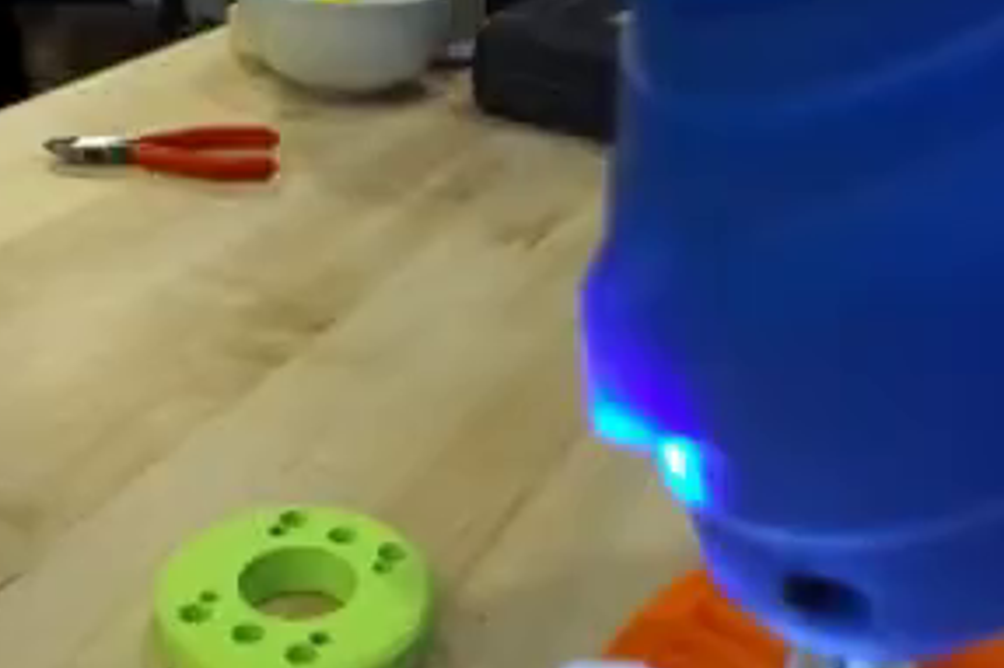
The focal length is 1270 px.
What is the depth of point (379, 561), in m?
0.422
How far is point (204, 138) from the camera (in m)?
0.752
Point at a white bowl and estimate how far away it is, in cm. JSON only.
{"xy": [351, 47], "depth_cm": 81.8}
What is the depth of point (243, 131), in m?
0.760
